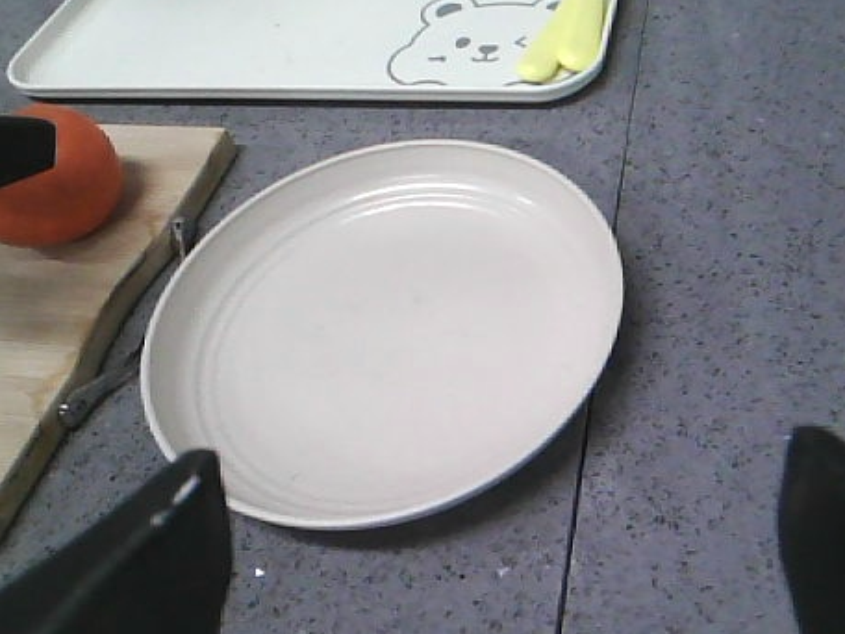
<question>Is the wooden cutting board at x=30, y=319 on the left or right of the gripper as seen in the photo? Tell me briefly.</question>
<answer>Left.</answer>
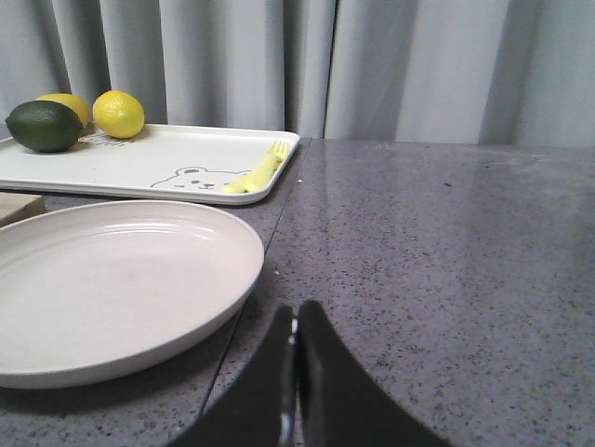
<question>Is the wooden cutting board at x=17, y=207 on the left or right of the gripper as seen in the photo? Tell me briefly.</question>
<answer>Left.</answer>
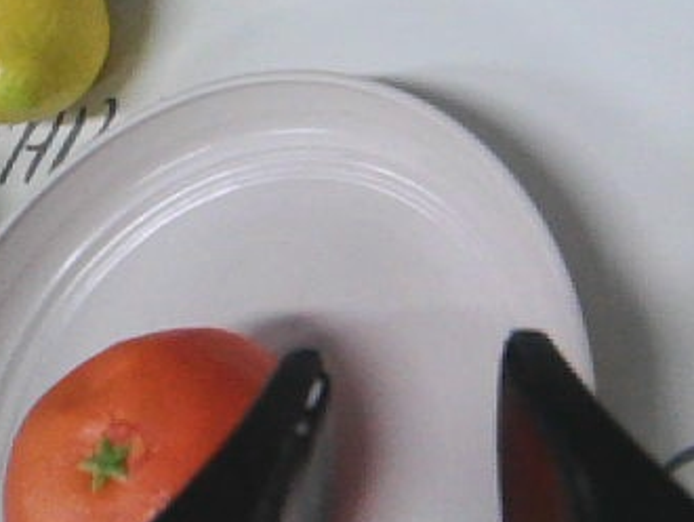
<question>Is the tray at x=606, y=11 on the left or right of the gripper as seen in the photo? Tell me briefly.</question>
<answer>Right.</answer>
